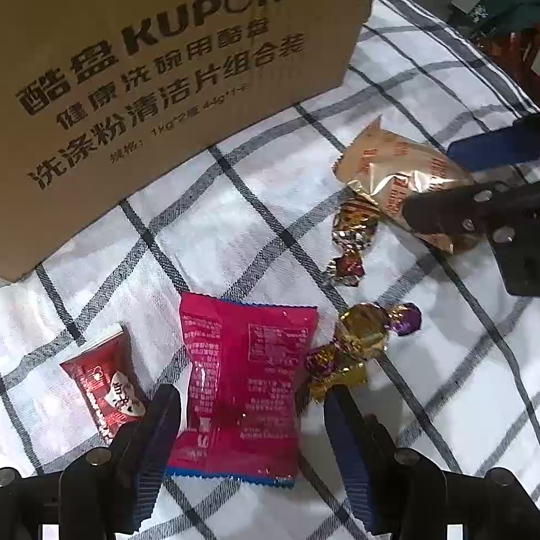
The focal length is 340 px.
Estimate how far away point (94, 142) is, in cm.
11.2
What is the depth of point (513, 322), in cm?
14.9
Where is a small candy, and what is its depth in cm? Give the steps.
Location: (346, 270)
Edges: (331, 280), (362, 262)
Size in the image = √((362 - 331)² + (280 - 262)²) = 36 px
Physical size ≈ 1.7 cm
Distance = focal length · physical size / size in the image = 340 · 1.7 / 36 = 16.1 cm
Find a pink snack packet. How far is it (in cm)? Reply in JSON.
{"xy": [245, 350], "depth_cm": 12.7}
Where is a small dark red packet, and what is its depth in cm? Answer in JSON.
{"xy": [104, 378], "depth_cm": 12.9}
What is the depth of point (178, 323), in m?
0.15
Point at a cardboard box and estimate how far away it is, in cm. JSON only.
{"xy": [48, 71], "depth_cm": 7.0}
